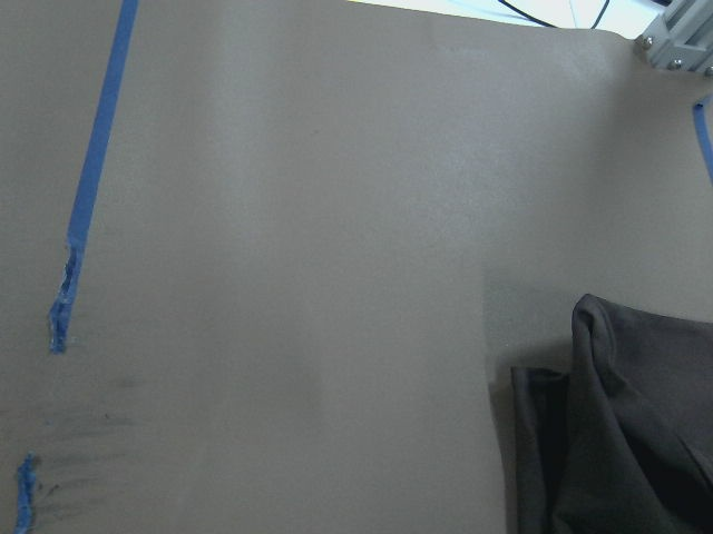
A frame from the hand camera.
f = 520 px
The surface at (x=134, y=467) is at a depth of 9.0 inches.
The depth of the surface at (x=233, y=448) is 9.4 inches.
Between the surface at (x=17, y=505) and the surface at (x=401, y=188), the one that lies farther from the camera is the surface at (x=401, y=188).
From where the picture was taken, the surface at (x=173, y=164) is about 11.5 inches away.
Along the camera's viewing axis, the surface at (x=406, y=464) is 9.8 inches out.
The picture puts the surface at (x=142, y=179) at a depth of 11.2 inches.
